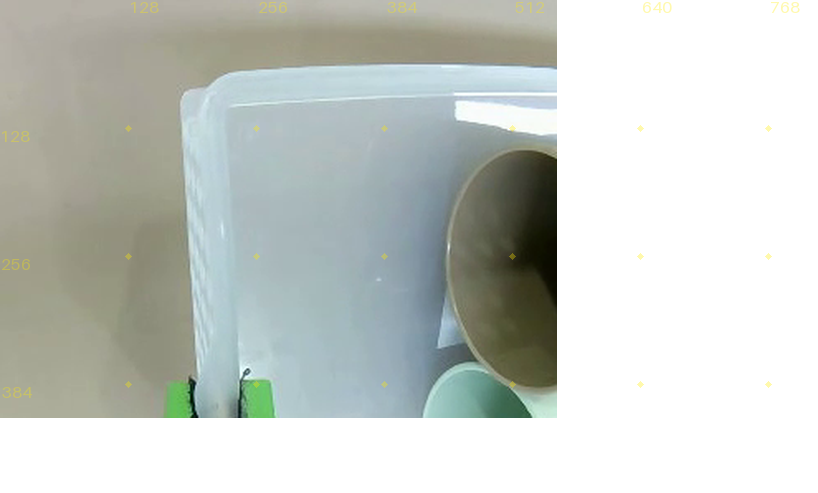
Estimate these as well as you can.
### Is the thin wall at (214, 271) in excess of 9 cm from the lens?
yes

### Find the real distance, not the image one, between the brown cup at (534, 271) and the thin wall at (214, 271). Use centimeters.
15.7 cm

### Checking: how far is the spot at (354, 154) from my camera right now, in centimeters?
22.3 cm

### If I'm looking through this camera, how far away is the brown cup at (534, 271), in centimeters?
24.5 cm

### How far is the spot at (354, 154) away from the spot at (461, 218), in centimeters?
5.3 cm

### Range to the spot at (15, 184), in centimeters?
24.1 cm

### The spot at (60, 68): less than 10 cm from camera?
no

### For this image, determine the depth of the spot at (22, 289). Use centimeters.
25.5 cm

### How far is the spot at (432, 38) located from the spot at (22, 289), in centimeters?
21.5 cm

